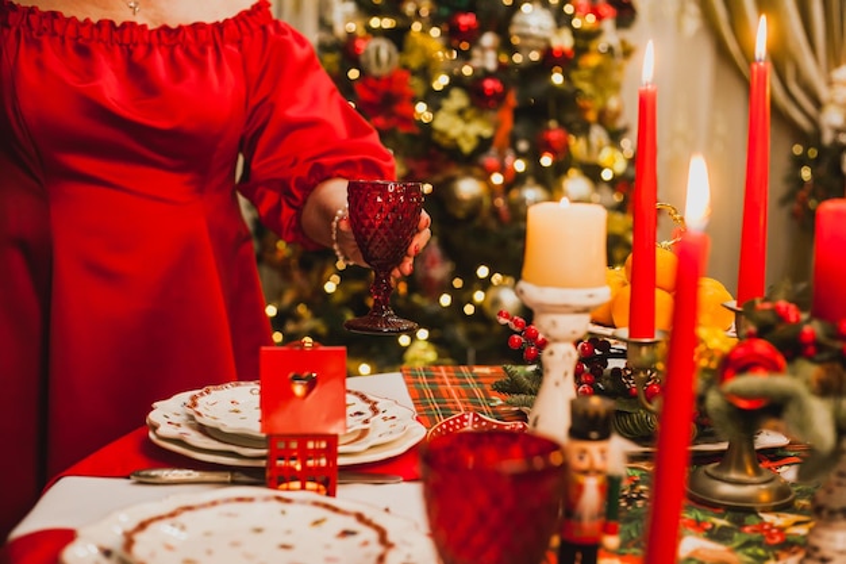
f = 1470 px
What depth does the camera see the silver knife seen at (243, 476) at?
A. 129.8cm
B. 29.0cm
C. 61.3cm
A
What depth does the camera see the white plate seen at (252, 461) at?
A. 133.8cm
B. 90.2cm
A
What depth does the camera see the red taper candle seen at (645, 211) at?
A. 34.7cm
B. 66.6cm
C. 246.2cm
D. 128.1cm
D
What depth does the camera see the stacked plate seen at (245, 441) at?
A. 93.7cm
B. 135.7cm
B
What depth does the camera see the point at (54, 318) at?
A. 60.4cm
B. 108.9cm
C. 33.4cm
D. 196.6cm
D
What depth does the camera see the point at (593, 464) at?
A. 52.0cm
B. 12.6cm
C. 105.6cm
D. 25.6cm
C
